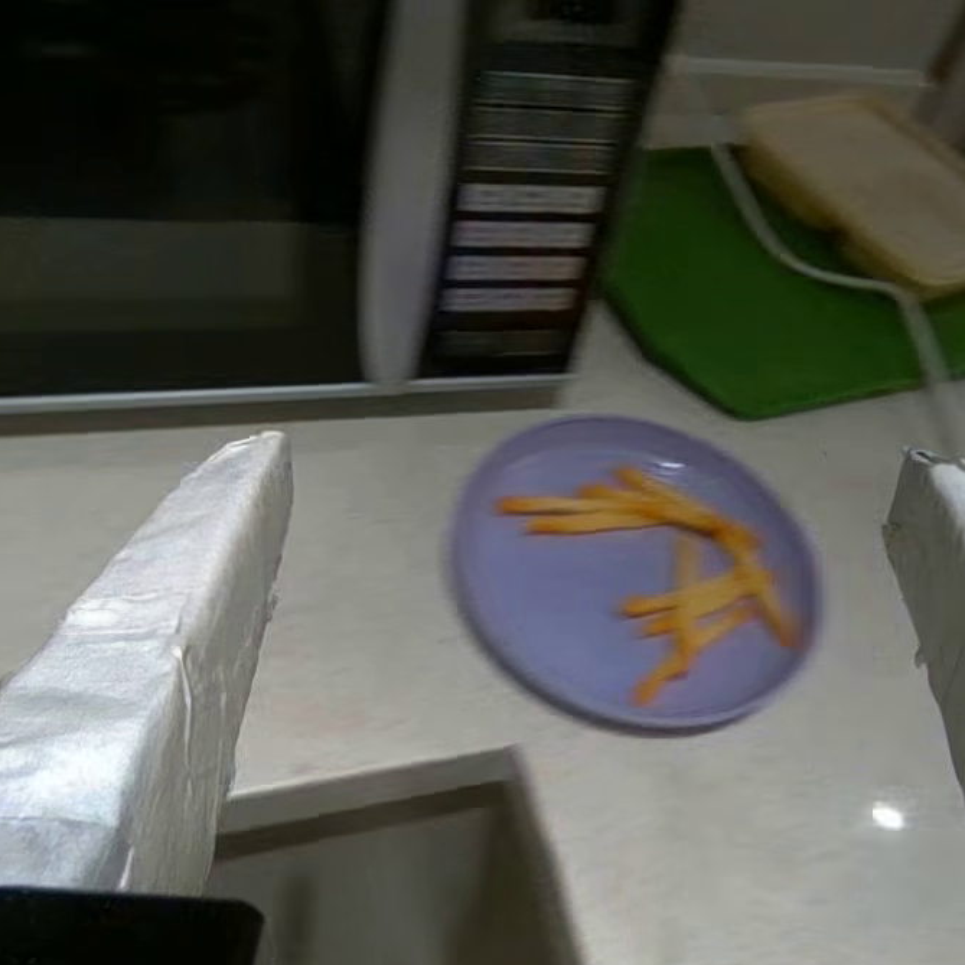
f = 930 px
Does the plate at column 544, row 586 come in narrower than 40 cm? (yes/no)
Yes.

Considering the location of the green tray at column 782, row 344, what displacement along the camera's left/right, up/down and forward/back would the plate at column 544, row 586 need to reach it?
Right: 16.3 cm, up: 14.9 cm and forward: 15.0 cm.

